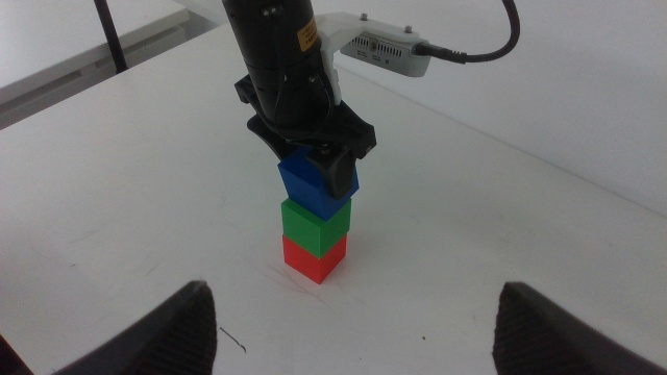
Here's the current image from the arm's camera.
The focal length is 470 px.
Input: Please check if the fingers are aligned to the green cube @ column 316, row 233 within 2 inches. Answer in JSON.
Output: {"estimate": false}
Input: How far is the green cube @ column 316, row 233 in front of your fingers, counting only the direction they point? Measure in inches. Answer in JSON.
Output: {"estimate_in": 12.0}
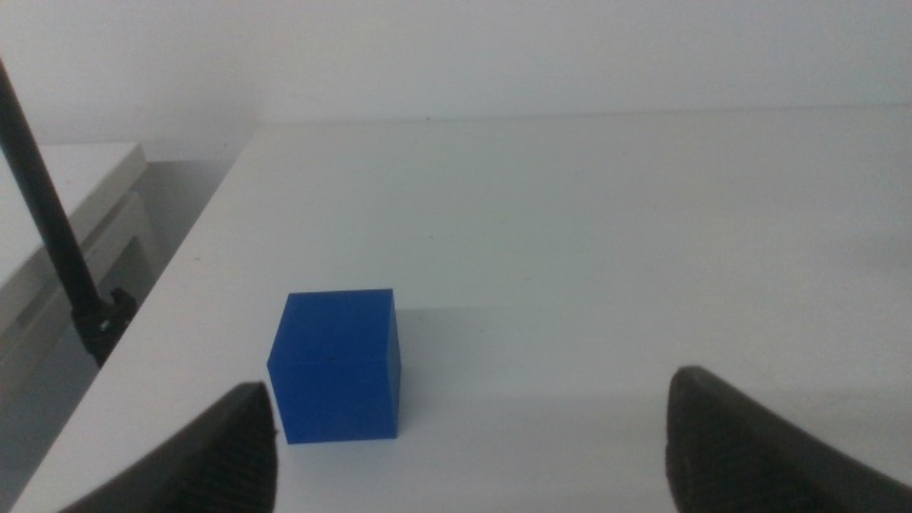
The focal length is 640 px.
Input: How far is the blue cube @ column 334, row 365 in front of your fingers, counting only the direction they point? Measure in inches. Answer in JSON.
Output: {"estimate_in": 5.3}
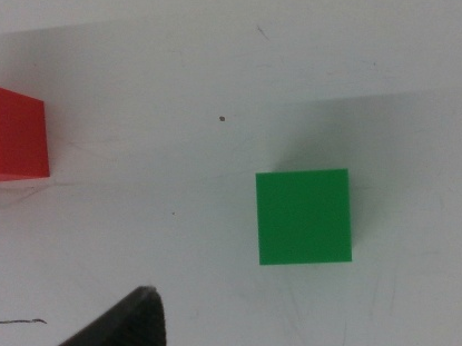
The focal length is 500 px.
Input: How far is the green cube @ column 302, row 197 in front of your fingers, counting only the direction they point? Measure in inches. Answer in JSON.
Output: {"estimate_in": 5.8}
